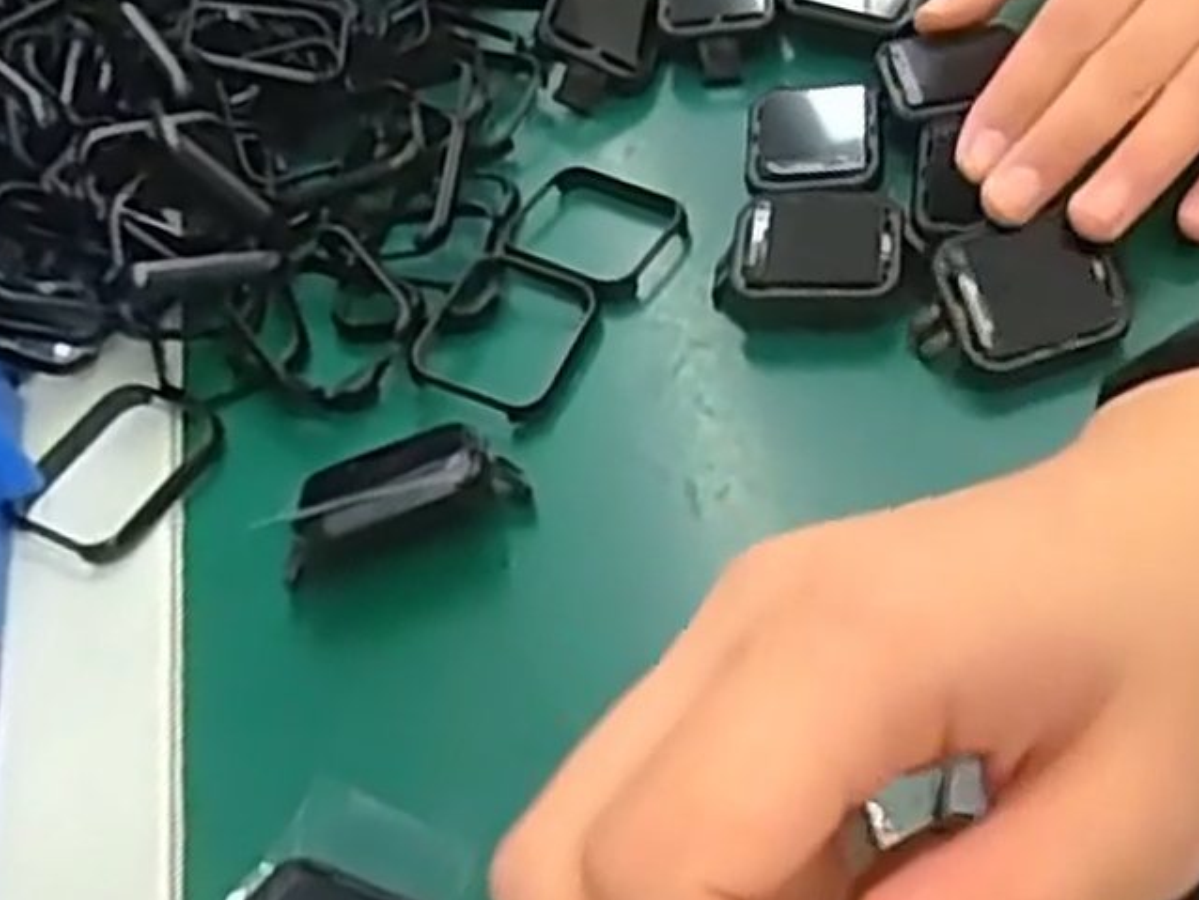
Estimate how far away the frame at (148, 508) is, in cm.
34.8
